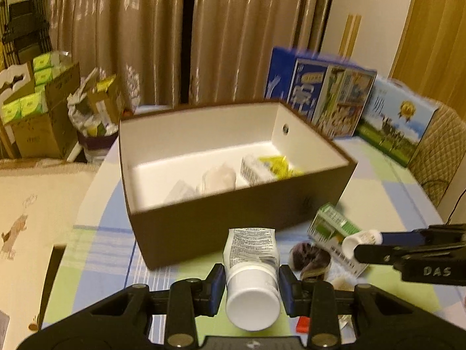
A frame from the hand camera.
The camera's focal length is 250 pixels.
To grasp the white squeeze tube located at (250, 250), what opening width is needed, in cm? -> Just about 2.9 cm.
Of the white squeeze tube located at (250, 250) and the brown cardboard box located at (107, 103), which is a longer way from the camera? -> The brown cardboard box is more distant.
